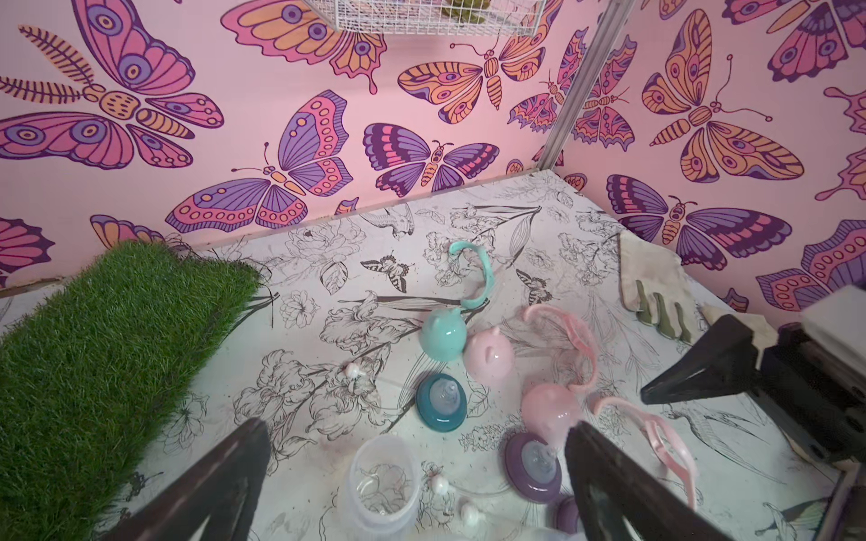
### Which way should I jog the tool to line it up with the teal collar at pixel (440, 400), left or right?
right

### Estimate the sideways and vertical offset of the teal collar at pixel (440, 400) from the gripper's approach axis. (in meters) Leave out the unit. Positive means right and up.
(0.026, -0.215)

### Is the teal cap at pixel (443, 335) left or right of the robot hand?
right

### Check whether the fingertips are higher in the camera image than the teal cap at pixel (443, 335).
no

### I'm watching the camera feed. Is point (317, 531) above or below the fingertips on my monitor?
below

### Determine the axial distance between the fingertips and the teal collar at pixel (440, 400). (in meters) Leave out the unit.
0.197

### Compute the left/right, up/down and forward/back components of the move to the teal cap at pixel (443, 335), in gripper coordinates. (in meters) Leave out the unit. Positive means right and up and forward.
(0.033, -0.178, 0.267)

